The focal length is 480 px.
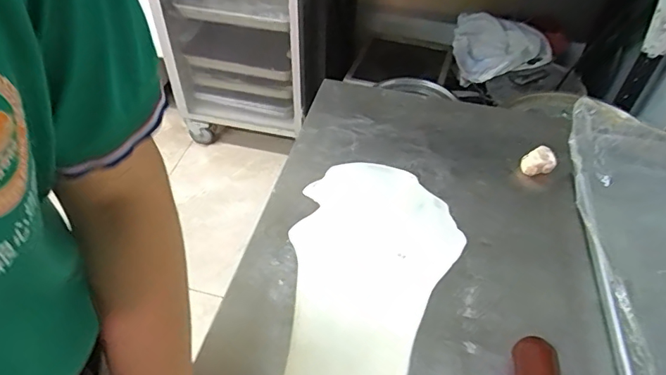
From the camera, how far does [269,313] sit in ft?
1.590

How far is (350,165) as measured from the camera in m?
0.627

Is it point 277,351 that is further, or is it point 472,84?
point 472,84

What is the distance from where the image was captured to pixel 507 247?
545mm

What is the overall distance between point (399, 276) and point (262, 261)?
0.499ft

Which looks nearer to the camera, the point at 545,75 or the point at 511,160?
the point at 511,160

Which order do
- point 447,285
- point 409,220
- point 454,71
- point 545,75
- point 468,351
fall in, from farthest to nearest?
point 454,71, point 545,75, point 409,220, point 447,285, point 468,351

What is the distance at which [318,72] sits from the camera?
157.3 cm

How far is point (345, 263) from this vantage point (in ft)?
1.720

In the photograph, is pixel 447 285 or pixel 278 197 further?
pixel 278 197

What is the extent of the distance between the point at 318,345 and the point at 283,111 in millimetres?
1302

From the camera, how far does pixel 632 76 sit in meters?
1.178

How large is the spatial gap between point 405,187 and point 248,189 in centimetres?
120.2

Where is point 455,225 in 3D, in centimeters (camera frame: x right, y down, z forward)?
(14.5, 4.5, 56.3)

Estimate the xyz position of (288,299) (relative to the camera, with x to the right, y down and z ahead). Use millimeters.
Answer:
(-46, 115, 491)

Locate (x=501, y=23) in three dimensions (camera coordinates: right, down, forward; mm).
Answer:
(614, -596, 1735)

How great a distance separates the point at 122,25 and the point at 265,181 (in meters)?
1.498

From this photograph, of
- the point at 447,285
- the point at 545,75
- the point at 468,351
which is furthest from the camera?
the point at 545,75

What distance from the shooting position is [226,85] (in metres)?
1.736

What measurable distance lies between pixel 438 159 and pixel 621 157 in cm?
22.4

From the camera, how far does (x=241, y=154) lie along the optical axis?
1820 mm

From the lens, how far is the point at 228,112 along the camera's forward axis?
179.8 cm

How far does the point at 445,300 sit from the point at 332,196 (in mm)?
184
